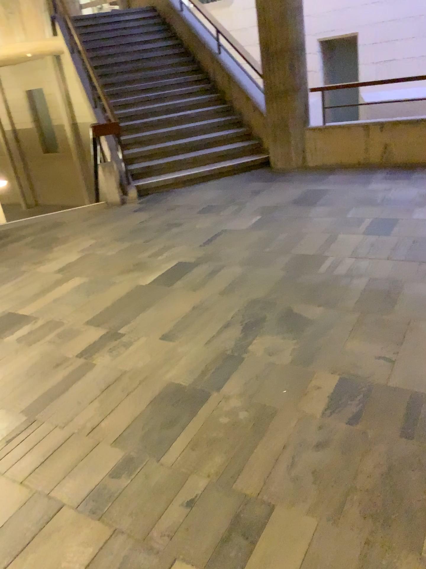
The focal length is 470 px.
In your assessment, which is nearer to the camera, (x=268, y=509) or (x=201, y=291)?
(x=268, y=509)

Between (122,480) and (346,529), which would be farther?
(122,480)

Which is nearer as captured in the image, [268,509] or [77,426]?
[268,509]

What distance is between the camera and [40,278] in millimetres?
3930

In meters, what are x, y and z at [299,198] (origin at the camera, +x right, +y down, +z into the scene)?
(0.91, -0.83, 4.89)

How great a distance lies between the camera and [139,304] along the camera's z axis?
319 centimetres

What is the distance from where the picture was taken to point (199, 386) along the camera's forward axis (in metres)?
2.27

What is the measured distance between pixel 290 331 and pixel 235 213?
91.0 inches

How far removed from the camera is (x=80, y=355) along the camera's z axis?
8.86 feet

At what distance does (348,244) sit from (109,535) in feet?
8.86

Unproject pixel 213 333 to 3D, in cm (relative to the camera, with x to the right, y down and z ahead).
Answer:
(1, 32, 271)

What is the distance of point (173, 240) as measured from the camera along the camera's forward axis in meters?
4.28

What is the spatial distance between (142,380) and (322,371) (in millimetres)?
895

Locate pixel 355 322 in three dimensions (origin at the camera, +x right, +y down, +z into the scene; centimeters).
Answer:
(79, 24, 260)

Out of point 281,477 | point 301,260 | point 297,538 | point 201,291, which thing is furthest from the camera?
point 301,260

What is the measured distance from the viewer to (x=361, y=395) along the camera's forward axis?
2.04 m

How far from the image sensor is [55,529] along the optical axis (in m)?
1.66

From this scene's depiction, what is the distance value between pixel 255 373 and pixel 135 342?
0.80 m

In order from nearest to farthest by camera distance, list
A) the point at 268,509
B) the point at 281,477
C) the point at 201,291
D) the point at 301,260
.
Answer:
1. the point at 268,509
2. the point at 281,477
3. the point at 201,291
4. the point at 301,260

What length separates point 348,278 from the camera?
10.2ft

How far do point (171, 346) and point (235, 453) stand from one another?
0.91m

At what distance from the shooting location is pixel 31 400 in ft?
7.79

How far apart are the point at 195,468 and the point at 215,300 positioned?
1.41 m
